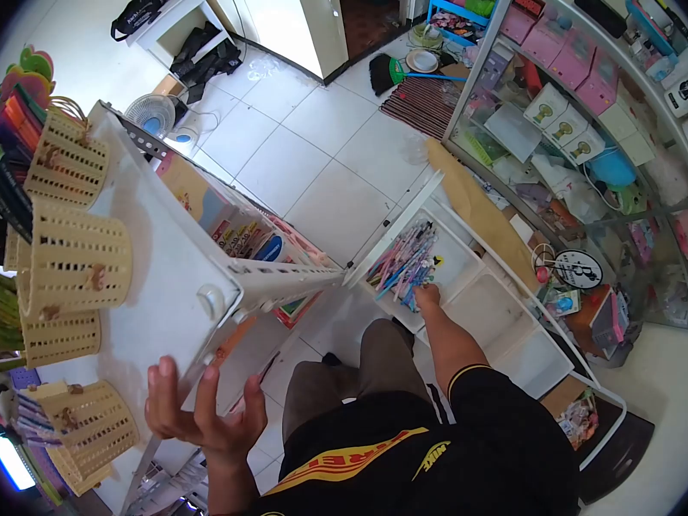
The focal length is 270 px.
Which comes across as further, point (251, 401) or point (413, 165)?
point (413, 165)

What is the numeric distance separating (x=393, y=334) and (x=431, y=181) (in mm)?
453

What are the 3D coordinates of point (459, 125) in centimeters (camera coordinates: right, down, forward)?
(51.0, -59.1, 99.6)

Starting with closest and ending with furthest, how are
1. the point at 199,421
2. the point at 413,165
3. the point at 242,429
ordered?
the point at 199,421
the point at 242,429
the point at 413,165

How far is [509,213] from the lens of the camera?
113.0 centimetres

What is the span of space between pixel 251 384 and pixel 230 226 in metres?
0.323

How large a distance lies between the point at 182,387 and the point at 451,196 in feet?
3.920

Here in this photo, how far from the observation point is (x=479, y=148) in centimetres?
97.9

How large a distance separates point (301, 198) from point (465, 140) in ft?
2.704

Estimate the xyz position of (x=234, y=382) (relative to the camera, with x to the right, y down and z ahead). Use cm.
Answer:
(-28.8, 32.4, 59.6)

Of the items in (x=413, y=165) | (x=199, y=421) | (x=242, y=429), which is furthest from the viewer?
(x=413, y=165)

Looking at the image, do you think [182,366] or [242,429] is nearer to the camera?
[182,366]

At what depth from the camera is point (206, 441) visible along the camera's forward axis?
16.6cm

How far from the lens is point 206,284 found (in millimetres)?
159

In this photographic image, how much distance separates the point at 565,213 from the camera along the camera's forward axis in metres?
0.843

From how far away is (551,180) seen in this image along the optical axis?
2.454 feet

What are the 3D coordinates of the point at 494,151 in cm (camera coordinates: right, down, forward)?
(64.1, -45.4, 93.5)

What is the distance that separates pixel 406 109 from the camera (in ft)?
3.988

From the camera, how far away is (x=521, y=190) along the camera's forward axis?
97.9cm

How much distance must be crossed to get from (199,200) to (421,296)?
56.8 cm

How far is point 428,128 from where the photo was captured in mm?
1207

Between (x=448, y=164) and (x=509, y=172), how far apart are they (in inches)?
11.38
